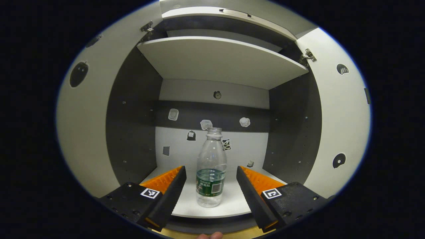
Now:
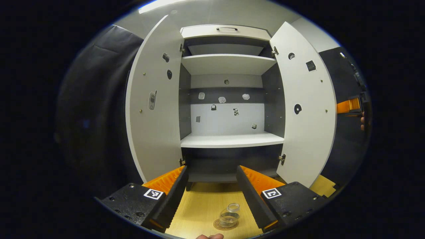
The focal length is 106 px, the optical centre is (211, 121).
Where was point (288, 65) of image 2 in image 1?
[334, 81]
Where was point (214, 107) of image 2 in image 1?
[192, 136]
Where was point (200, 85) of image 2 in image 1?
[174, 96]
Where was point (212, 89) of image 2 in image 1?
[192, 106]
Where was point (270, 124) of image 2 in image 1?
[275, 165]
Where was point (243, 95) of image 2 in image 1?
[241, 120]
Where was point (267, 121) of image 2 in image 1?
[271, 159]
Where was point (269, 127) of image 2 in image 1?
[272, 168]
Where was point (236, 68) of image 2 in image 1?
[238, 73]
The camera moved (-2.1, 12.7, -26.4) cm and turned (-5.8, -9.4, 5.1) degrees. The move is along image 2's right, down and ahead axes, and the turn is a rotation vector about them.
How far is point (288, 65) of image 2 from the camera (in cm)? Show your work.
Match in image 1: (334, 81)
Lens distortion: too large to triangulate
Depth by eye ≈ 29.9 cm
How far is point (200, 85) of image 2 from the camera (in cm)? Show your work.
Match in image 1: (174, 96)
Lens distortion: too large to triangulate
Depth by eye ≈ 67.6 cm
